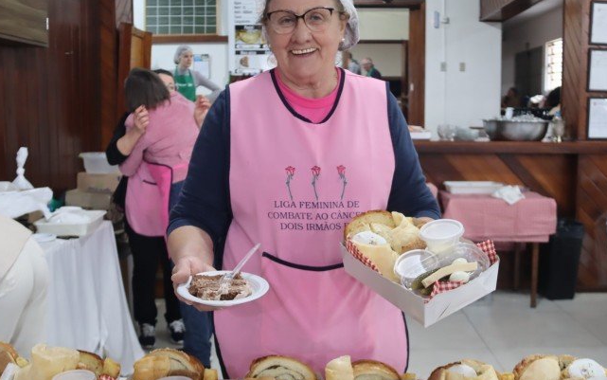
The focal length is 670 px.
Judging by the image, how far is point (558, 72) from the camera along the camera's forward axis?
11360 mm

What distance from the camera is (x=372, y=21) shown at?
11828 mm

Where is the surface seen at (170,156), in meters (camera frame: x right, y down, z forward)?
(-0.72, -0.18, 3.68)

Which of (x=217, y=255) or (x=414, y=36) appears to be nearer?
(x=217, y=255)

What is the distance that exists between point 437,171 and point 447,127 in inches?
16.9

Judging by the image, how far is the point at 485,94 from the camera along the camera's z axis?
320 inches

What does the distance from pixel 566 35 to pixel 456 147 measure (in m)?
1.40

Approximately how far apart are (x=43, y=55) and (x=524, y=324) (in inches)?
143

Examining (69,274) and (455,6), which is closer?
(69,274)

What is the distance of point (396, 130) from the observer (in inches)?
60.6

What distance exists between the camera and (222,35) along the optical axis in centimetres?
775

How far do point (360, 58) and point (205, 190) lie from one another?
12.9 metres

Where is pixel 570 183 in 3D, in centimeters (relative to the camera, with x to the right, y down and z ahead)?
(211, -5, 525)

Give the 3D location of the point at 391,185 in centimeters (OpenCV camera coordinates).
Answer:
(20, -1, 154)

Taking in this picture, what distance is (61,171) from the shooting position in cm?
482

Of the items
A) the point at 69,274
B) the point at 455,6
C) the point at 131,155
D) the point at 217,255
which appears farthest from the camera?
the point at 455,6

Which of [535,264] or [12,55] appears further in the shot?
[535,264]

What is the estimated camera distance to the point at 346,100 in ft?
4.97

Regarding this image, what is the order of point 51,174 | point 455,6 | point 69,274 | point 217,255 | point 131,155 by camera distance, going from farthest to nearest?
point 455,6
point 51,174
point 131,155
point 69,274
point 217,255

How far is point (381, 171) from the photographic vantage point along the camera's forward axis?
1.50 metres

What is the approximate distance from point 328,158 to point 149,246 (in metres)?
2.62

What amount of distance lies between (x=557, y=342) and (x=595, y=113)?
6.98ft

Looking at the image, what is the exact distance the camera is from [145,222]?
12.4 ft
